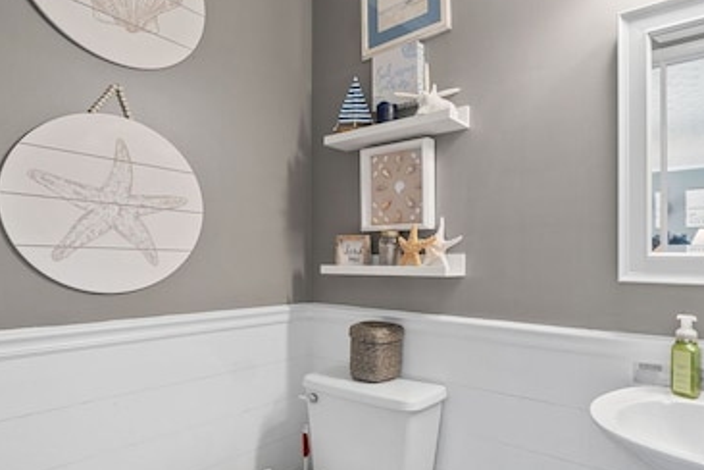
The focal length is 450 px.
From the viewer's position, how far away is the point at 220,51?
1.83m

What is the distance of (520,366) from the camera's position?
51.2 inches

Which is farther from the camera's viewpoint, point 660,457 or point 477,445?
point 477,445

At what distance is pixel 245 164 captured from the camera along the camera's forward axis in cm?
186

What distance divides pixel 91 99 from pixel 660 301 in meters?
1.74

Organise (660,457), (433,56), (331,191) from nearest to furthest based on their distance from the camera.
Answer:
(660,457) < (433,56) < (331,191)

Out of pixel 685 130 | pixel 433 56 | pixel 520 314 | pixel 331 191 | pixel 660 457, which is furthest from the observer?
pixel 331 191

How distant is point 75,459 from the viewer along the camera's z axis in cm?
138

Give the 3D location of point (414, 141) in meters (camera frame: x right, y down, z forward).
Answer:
(0.24, -0.32, 1.61)

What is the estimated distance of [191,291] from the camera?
1677mm

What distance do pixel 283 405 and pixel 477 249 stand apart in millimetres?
1056

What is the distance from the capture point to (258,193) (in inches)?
74.3

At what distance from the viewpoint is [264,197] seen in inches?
74.9

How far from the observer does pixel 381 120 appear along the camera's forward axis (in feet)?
5.48

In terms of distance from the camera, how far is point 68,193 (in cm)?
145

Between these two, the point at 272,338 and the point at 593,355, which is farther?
the point at 272,338

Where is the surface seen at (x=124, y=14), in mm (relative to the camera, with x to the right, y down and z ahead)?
(-675, -661, 1618)

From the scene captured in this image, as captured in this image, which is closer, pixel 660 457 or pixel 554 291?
pixel 660 457

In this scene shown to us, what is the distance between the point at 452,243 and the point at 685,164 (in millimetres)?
710

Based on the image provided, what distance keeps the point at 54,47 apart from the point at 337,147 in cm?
87

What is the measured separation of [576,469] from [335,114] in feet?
5.28

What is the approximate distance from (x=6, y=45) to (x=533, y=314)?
1.64 metres

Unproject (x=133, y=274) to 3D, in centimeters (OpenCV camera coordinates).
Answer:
(-67, 14, 155)
